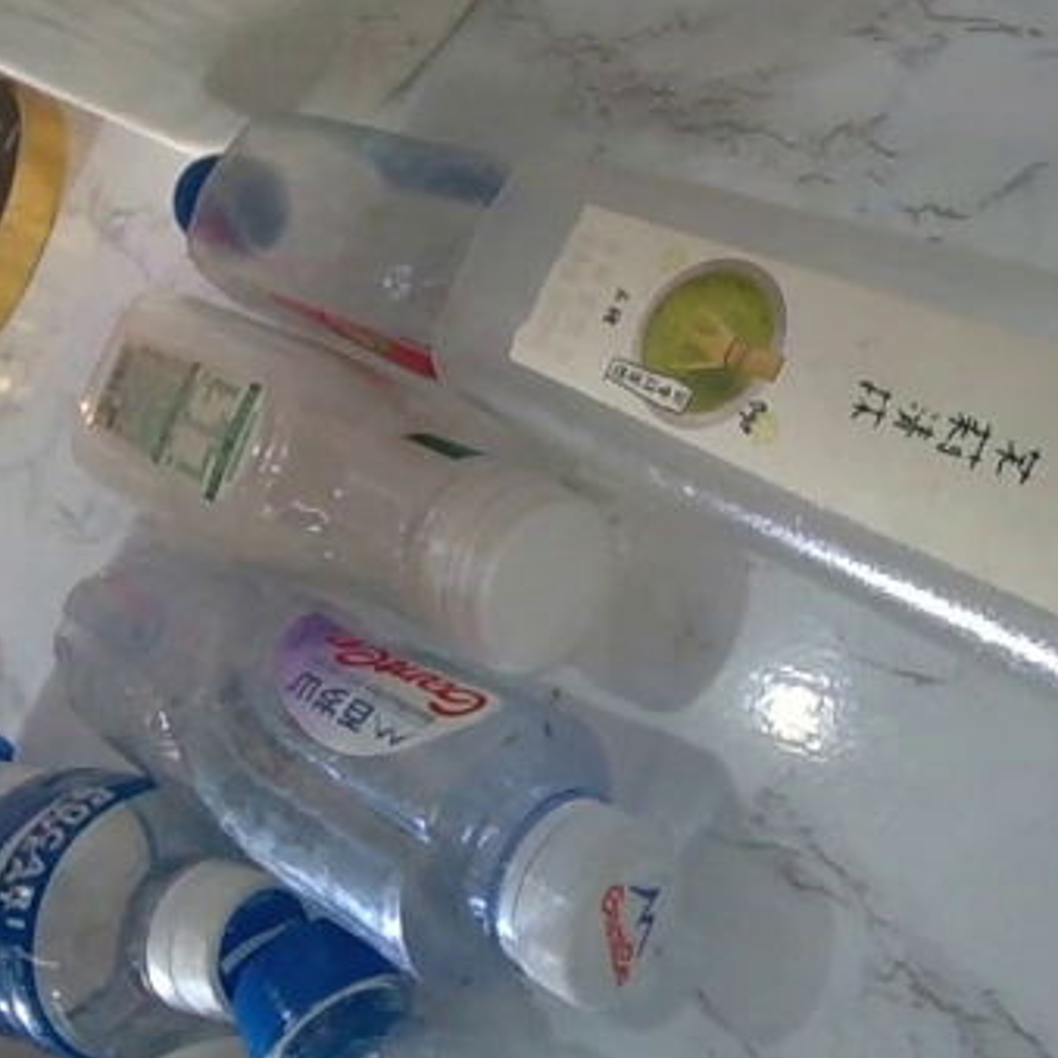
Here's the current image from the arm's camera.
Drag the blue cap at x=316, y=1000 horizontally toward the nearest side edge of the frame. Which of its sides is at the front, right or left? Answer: left
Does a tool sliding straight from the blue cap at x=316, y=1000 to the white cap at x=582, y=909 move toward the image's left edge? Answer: no
